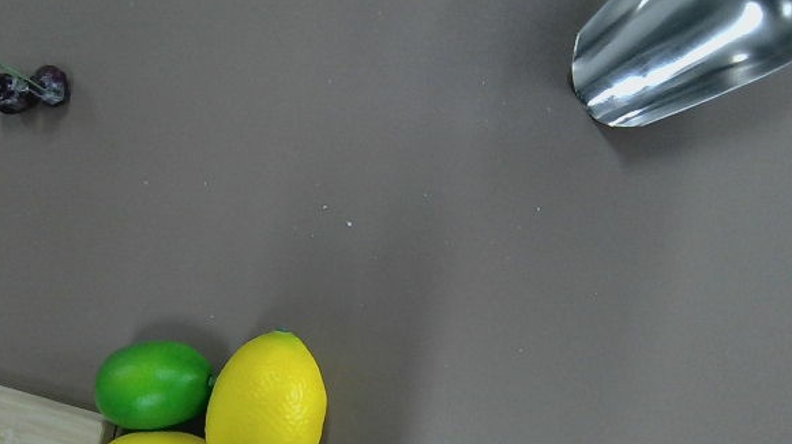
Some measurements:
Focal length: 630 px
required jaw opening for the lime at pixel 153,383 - 64 millimeters
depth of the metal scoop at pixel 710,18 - 361 millimeters
